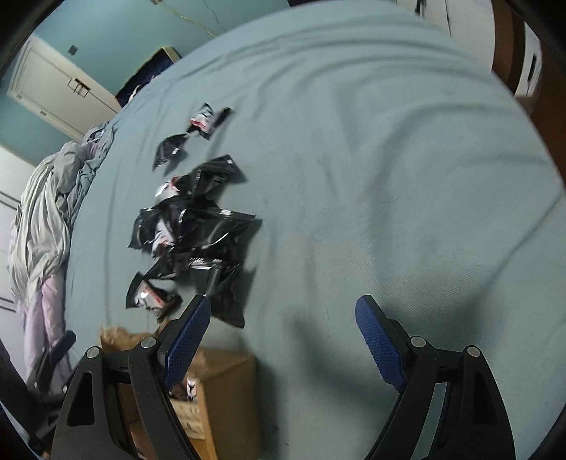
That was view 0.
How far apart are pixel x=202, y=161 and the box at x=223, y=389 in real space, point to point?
267 millimeters or so.
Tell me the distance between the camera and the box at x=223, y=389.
It's 124 millimeters away.
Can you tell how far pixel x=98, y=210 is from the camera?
Depth: 403 millimeters.
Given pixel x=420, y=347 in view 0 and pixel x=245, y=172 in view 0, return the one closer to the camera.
Pretty sure it's pixel x=420, y=347 in view 0.
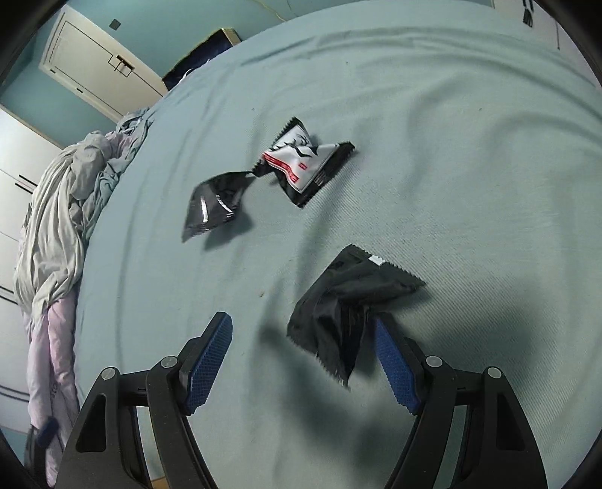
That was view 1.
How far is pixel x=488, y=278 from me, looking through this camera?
95 millimeters.
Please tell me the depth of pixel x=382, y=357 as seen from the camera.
Estimated at 95 millimeters.
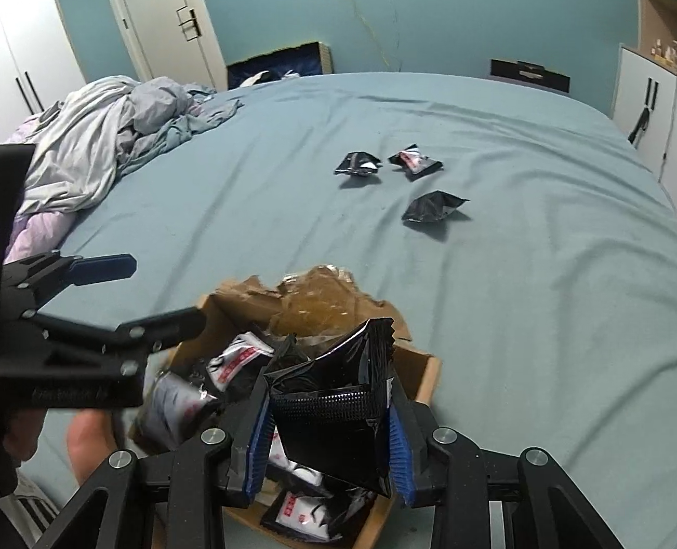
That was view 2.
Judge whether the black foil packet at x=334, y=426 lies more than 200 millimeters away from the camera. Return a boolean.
False
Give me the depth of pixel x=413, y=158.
It's 406 millimeters away.
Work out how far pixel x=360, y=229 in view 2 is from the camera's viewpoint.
Depth: 364 millimeters.
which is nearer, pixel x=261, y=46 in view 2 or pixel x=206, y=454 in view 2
Pixel x=206, y=454 in view 2 is closest.
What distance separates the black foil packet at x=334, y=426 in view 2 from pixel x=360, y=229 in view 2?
Best guess: 283 millimeters.
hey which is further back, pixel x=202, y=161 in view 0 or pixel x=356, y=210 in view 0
It would be pixel x=202, y=161 in view 0.
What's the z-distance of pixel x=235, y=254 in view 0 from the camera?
202 millimeters from the camera.
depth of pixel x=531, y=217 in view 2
Around 338 millimeters.
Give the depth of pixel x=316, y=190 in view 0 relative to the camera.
I'd estimate 197 millimeters.
